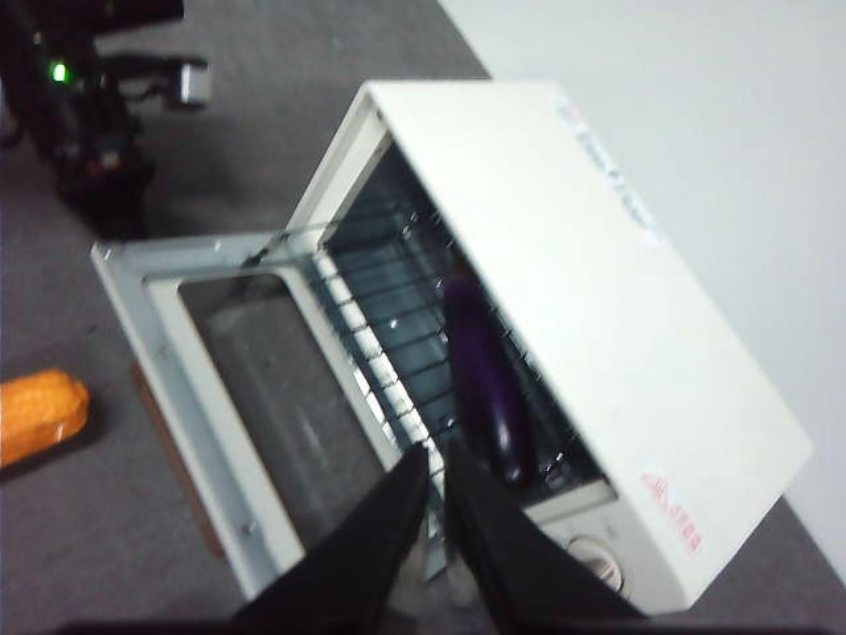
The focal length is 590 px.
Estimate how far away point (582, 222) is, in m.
0.428
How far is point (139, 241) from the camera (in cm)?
41.3
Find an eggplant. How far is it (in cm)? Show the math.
Location: (487, 379)
Endpoints: (455, 395), (515, 371)
Apparent span = √((515 - 455)² + (395 - 371)²) = 65 px
Physical span ≈ 4.8 cm
Distance from the camera = focal length × physical span / apparent span = 590 × 4.8 / 65 = 43.6 cm
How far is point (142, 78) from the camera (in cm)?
39.7
